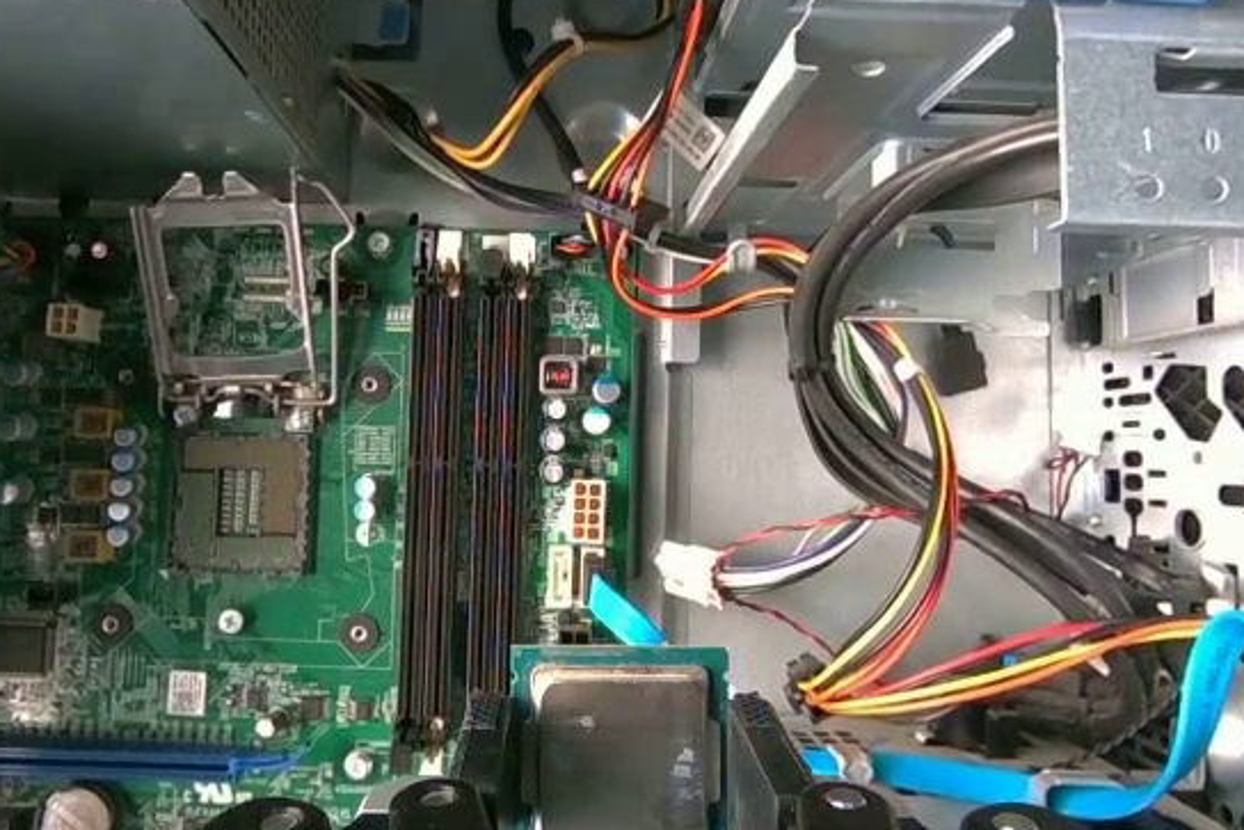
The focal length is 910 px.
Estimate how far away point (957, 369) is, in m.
0.291
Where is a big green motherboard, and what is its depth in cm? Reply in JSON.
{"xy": [152, 600], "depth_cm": 26.9}
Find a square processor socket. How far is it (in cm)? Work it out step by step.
Pixel: (243, 504)
Edge pixels: (241, 437), (241, 570)
Span in pixels = 570 - 437 = 133 px
Real span ~ 3.9 cm
Distance = focal length * real span / span in pixels = 910 * 3.9 / 133 = 26.7 cm
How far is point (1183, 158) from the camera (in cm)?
13.5
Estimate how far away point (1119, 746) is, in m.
0.233
